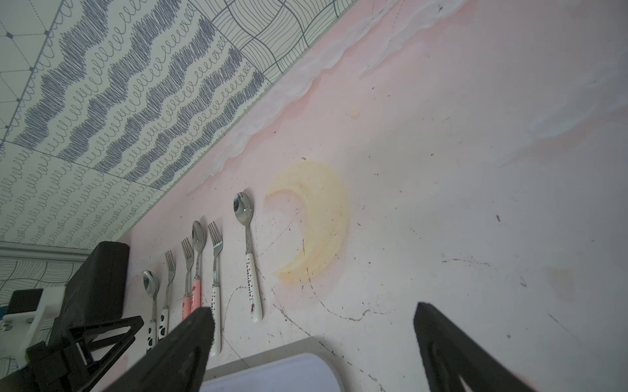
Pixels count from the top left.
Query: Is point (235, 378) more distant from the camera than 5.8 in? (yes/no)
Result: yes
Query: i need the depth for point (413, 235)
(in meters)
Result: About 0.204 m from the camera.
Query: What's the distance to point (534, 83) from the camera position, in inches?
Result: Maybe 7.4 in.
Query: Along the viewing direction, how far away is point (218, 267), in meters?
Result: Somewhere near 0.356 m.
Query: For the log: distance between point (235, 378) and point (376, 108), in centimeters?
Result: Somewhere around 35.3 cm.
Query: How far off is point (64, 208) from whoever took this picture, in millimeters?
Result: Its depth is about 547 mm.
